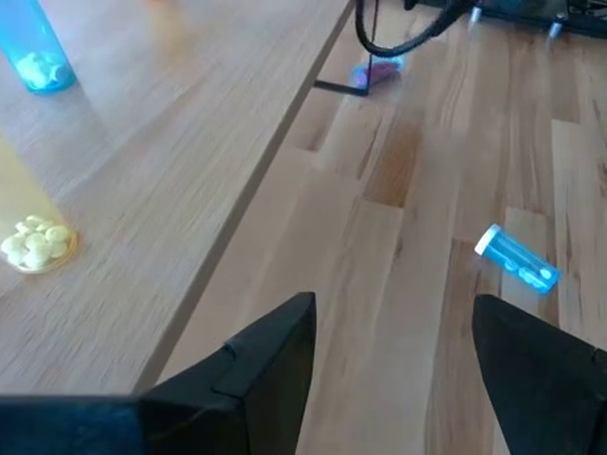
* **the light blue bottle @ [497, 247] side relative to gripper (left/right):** right
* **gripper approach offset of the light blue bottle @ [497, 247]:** 21 centimeters
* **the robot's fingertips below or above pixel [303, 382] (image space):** above
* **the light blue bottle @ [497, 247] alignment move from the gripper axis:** right: 9 centimeters, then down: 6 centimeters
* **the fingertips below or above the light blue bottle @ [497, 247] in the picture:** below
